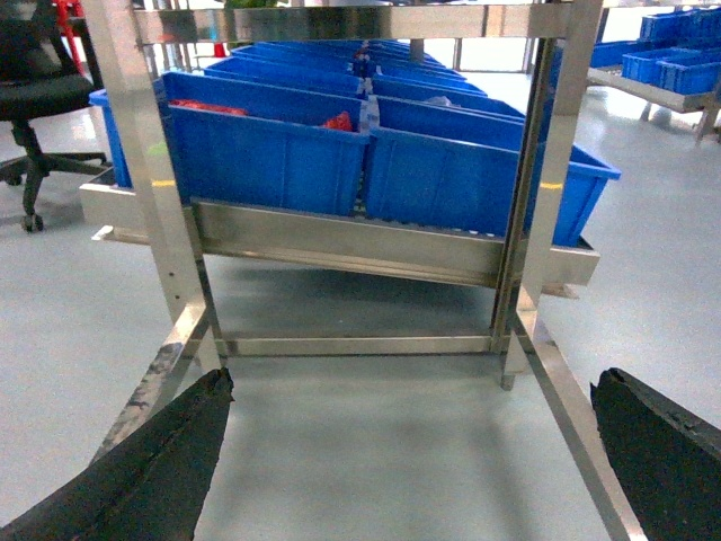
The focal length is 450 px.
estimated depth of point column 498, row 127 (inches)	44
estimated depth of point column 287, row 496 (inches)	27
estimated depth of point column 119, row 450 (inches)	3
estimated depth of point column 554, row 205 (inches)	27
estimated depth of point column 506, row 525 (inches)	26
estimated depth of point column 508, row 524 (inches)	26
